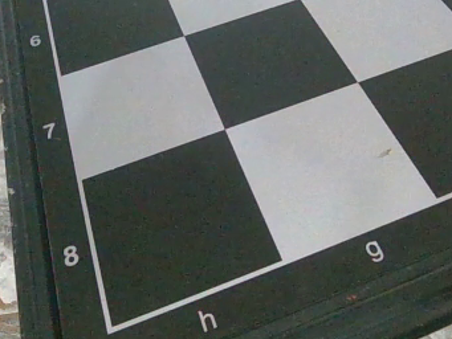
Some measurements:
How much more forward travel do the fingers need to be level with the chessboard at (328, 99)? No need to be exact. 0.06 m
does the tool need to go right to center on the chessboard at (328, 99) Yes
